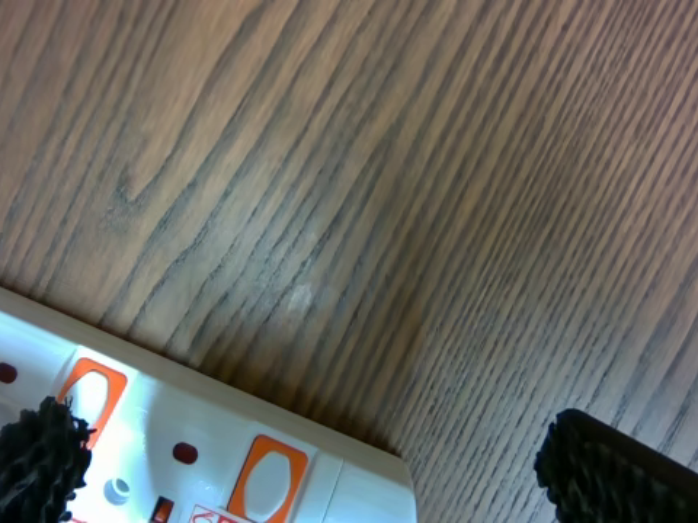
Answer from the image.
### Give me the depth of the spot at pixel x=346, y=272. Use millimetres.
About 146 millimetres.

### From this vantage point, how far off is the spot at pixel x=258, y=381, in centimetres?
About 14.7 centimetres.

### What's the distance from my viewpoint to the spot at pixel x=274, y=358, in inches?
About 5.8 inches.

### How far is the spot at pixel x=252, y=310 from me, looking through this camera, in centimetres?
About 14.7 centimetres.

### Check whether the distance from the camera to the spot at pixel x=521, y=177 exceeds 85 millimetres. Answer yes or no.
Yes.

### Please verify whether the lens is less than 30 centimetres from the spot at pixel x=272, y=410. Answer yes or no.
Yes.

